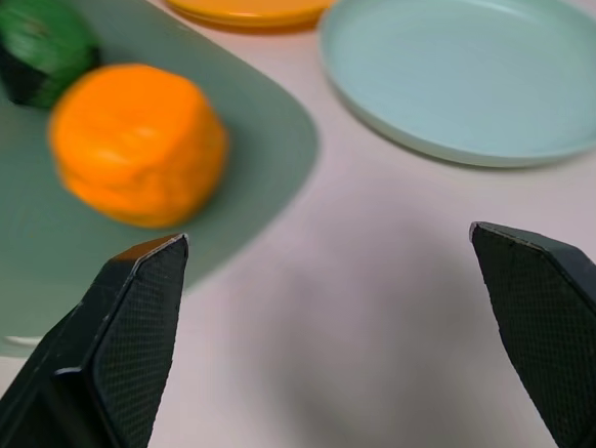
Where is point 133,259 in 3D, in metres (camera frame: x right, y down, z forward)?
(-0.030, 0.007, 0.073)

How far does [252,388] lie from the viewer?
0.152 m

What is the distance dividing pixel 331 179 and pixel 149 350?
15.4 cm

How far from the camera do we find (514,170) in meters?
0.219

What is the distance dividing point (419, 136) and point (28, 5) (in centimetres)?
20.8

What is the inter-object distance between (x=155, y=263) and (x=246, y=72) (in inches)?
8.61

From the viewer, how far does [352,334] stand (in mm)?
165

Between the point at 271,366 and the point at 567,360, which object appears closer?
the point at 567,360

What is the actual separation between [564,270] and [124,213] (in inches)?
5.87

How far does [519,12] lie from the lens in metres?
0.297

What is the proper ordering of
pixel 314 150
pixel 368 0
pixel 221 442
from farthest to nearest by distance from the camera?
pixel 368 0 > pixel 314 150 > pixel 221 442

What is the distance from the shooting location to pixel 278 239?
191mm

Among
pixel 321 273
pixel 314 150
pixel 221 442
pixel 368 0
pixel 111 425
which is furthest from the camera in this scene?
pixel 368 0

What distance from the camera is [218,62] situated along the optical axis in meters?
0.274

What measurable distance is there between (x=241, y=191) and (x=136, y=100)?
69 millimetres

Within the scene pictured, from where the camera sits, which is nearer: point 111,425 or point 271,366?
point 111,425

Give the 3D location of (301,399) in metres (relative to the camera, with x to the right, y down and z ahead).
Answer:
(0.001, 0.065, 0.151)

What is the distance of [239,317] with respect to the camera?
169 mm

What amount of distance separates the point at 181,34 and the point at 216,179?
0.567 feet

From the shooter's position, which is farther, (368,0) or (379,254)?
(368,0)

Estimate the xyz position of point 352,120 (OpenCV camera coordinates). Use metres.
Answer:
(0.033, -0.062, 0.242)

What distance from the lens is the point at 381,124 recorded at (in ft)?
0.744

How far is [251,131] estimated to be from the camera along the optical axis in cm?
23.3
